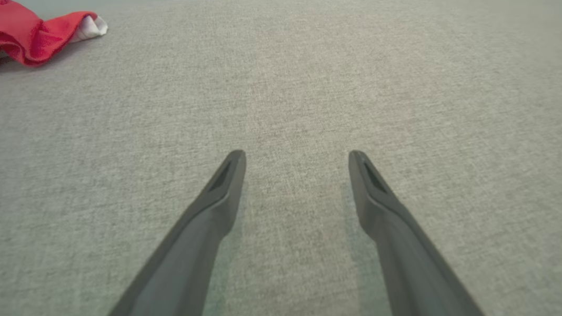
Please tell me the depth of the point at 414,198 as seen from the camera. The point at 414,198 sits about 10.8 cm away.
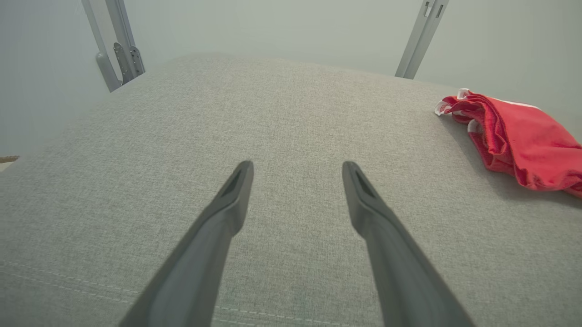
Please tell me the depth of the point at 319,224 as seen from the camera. The point at 319,224 sits about 18.1 cm away.
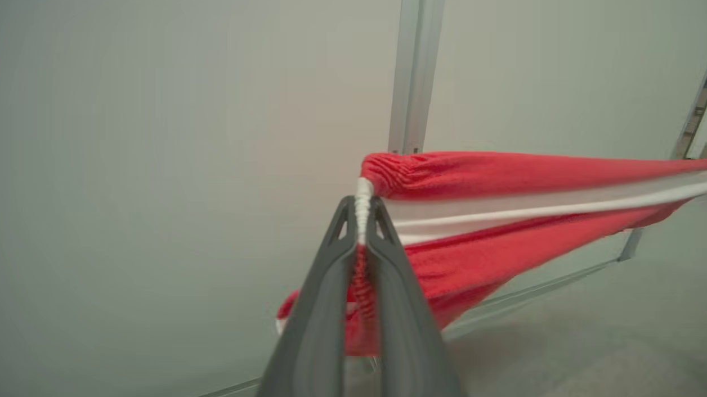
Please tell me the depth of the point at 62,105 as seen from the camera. The point at 62,105 sits about 22.6 cm away.
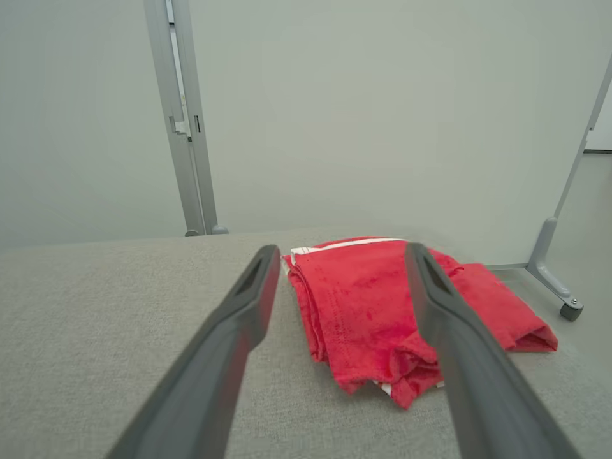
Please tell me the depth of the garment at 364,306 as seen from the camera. The garment at 364,306 sits about 25.1 cm away.
